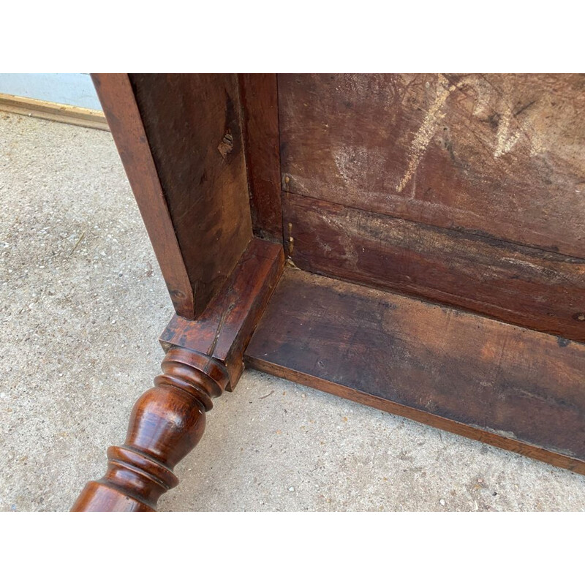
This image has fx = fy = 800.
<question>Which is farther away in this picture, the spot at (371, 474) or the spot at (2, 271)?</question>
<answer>The spot at (2, 271)</answer>
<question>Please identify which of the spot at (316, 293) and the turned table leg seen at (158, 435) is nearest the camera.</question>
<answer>The turned table leg seen at (158, 435)</answer>
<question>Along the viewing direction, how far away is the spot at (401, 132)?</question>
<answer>0.748m</answer>
